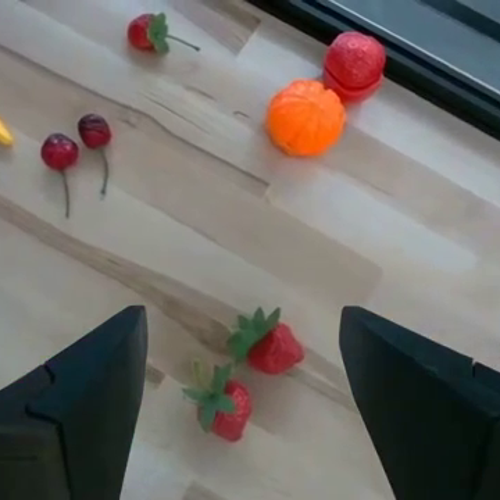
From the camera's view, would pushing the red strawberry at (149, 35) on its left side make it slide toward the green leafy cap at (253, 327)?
yes
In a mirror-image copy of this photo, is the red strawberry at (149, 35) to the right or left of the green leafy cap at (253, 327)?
right
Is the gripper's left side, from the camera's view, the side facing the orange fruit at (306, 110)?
no
